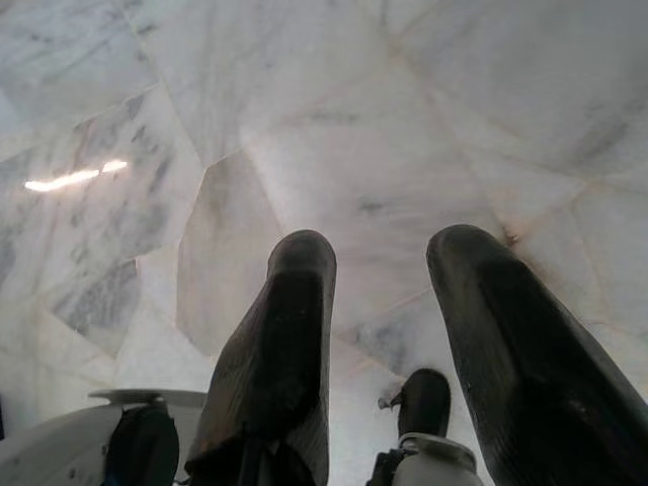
### Would the surface at <84, 208> be more than 40cm from the camera in this shot? True or false?
true

### Determine whether the surface at <97, 363> is positioned farther from the camera than the surface at <464, 112>. True or false?
true

### Which object has the greater depth, the surface at <359, 368> or the surface at <183, 142>? Reply in plain English.
It would be the surface at <183, 142>.

### For this image, determine the depth of the surface at <412, 299>. Reply in plain English.
63.9cm.

### How far would I have to move to get from the surface at <97, 363> to the surface at <183, 142> in a straight line? Reply in plain English.
The distance is about 46.0cm.

### The surface at <411, 361> from the surface at <412, 299>, distance? Reply in plain English.
About 9.6cm.

